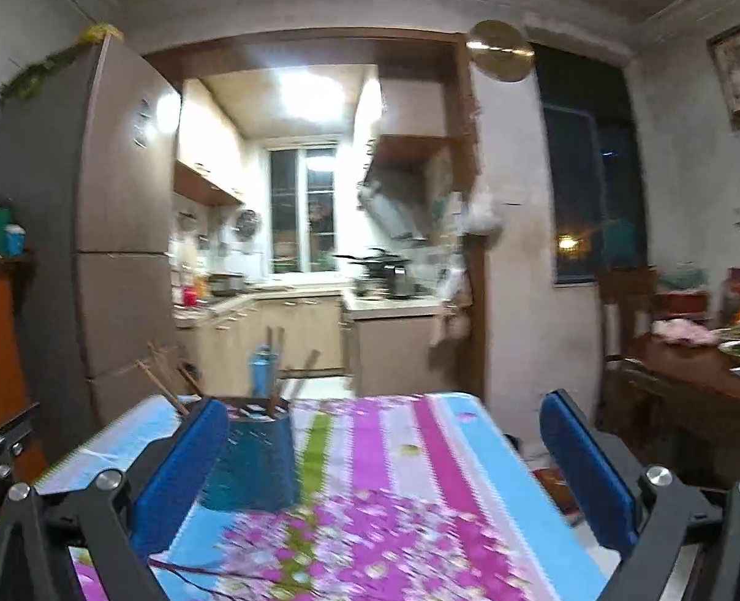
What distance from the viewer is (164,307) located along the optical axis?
4.245 ft

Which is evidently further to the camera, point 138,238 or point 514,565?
point 138,238

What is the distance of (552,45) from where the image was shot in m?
1.62

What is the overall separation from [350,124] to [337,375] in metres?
2.38

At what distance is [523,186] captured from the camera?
158.6cm

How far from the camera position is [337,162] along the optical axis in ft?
12.22

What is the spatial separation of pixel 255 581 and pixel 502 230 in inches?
62.76

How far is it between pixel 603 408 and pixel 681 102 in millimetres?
1900

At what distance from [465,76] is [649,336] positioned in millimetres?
1389

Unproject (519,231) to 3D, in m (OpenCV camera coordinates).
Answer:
(0.681, -0.315, 1.601)

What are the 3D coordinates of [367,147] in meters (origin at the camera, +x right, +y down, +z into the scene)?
(-0.023, -0.947, 2.208)

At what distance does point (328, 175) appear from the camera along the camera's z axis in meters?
3.74

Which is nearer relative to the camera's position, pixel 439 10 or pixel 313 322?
pixel 439 10

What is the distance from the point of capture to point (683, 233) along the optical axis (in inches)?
65.11

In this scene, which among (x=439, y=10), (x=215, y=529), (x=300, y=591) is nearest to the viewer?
(x=300, y=591)

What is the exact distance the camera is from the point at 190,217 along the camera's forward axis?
9.677 ft

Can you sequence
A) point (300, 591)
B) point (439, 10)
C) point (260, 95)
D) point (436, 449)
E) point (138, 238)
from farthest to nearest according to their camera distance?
point (260, 95), point (439, 10), point (138, 238), point (436, 449), point (300, 591)

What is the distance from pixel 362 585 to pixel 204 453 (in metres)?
0.32

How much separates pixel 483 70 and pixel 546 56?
21.78 inches

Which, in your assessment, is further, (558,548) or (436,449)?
(436,449)

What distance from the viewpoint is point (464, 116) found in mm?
1546

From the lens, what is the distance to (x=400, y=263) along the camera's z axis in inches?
90.36

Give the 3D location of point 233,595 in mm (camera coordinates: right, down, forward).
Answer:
(-142, 298, 275)
